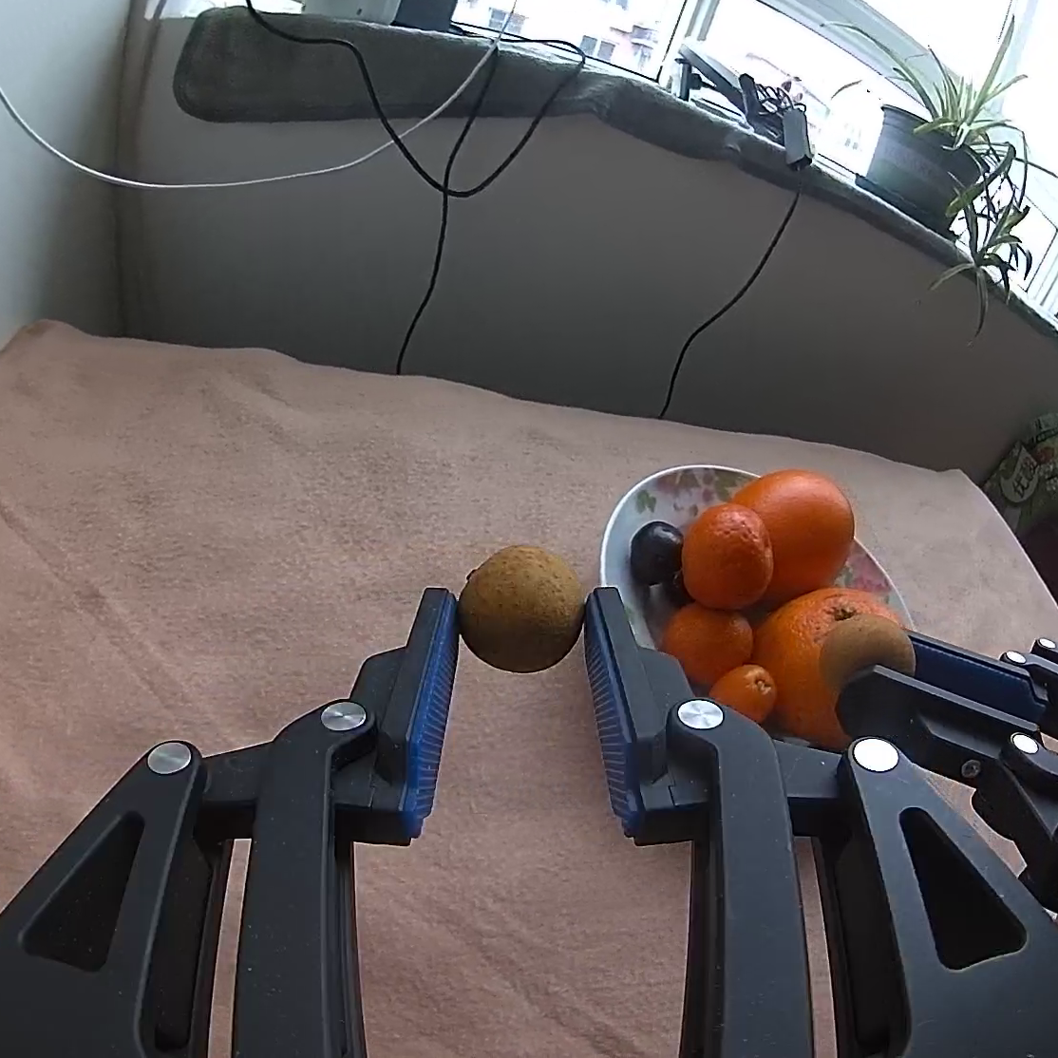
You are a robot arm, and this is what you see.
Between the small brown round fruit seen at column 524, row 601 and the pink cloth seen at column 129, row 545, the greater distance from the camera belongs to the pink cloth.
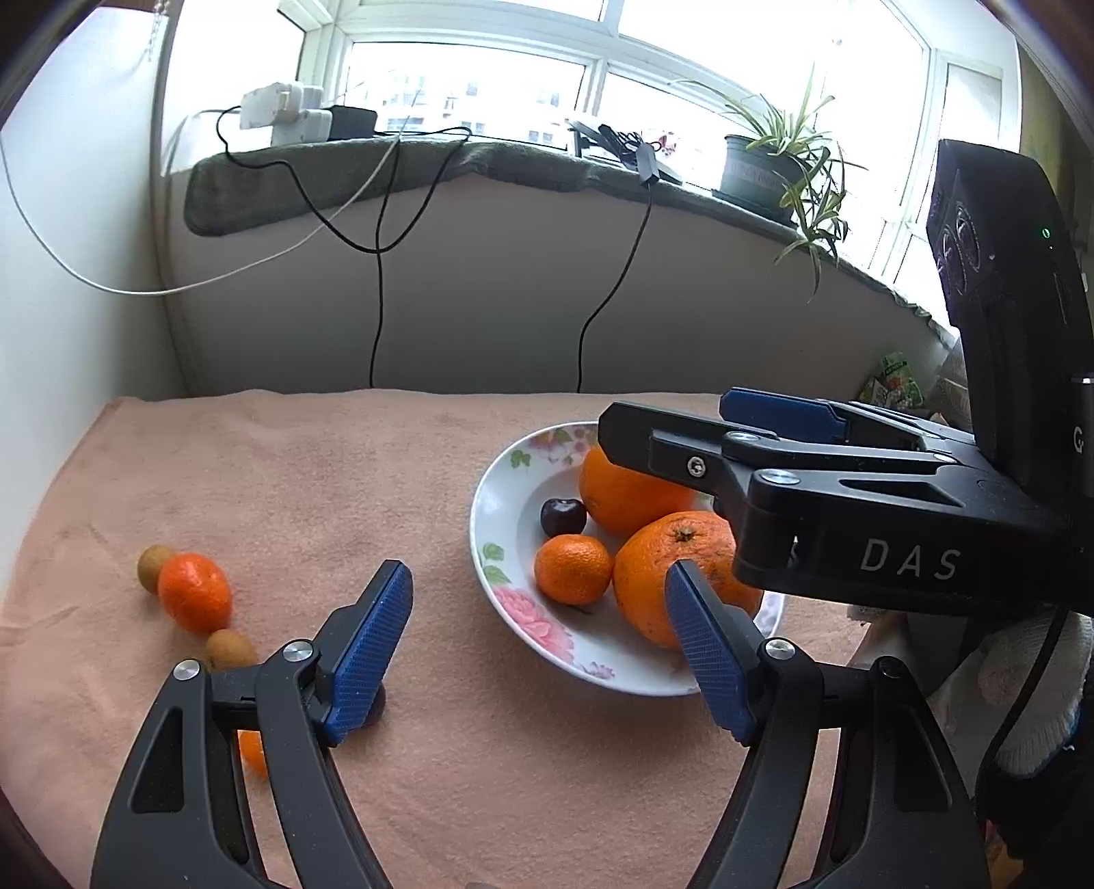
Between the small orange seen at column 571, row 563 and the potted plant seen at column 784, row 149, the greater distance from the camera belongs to the potted plant.
